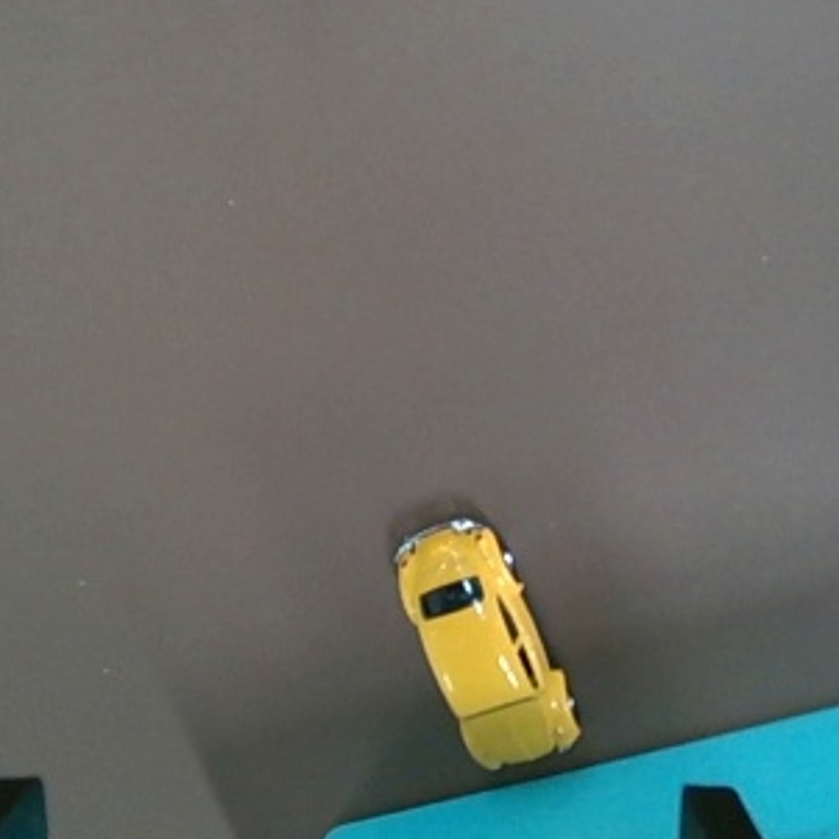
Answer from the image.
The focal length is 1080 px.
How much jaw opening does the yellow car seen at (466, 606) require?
4.4 cm.

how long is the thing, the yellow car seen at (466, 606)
10.4 cm.

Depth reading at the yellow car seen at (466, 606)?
42.0 cm.

